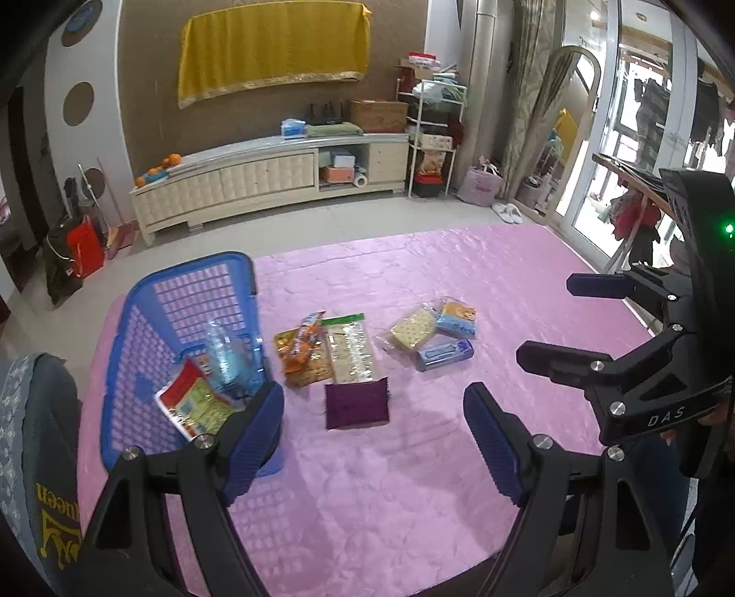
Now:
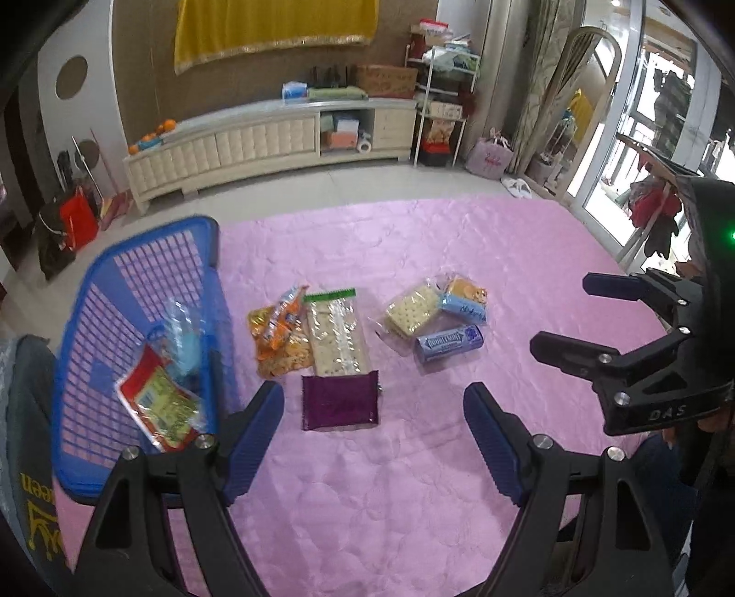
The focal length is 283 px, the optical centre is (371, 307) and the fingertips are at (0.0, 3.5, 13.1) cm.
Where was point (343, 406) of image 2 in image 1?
[359, 408]
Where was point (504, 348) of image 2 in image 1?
[492, 357]
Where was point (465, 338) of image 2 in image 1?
[458, 350]
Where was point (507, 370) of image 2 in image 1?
[496, 375]
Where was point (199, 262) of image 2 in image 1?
[232, 291]
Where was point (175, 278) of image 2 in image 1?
[209, 304]
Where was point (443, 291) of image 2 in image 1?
[438, 312]
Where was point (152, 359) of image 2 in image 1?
[192, 373]
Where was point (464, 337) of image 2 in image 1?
[457, 349]
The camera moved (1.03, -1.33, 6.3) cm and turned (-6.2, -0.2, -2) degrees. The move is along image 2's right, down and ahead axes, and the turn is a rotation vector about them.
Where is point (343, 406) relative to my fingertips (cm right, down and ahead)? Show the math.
Match in image 1: (359, 408)
Lens distortion: small
Corrected for the turn = (359, 408) rotated by (6.2, 0.2, 2) degrees = (357, 374)
Shift in y = 374 − 406 = -32 px
Pixels from centre = 374 − 307 = 67 px
Depth = (focal length × move down − pixels from centre × move ahead) ÷ shift = (283 × (-1.33) − 67 × 6.3) ÷ (-32) = (-376.39 − 422.1) ÷ (-32) = -798.49 ÷ (-32) = 25.0 cm
Right of the camera ≈ -2.6 cm
Down from the camera ≈ 9.1 cm
Offset = (right, down, depth) − fingertips = (-2.6, 9.1, 25.0) − (0.0, 3.5, 13.1) = (-2.6, 5.6, 11.9) cm
Is that point where the fingertips would close? no
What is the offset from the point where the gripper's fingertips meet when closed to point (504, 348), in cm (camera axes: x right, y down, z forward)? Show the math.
Match in image 1: (492, 357)
Lens distortion: too large to triangulate
Depth ≈ 31.5 cm
Right of the camera ≈ 16.2 cm
Down from the camera ≈ 5.0 cm
Offset = (right, down, depth) − fingertips = (16.2, 5.0, 31.5) − (0.0, 3.5, 13.1) = (16.2, 1.5, 18.4) cm
Is that point where the fingertips would close? no
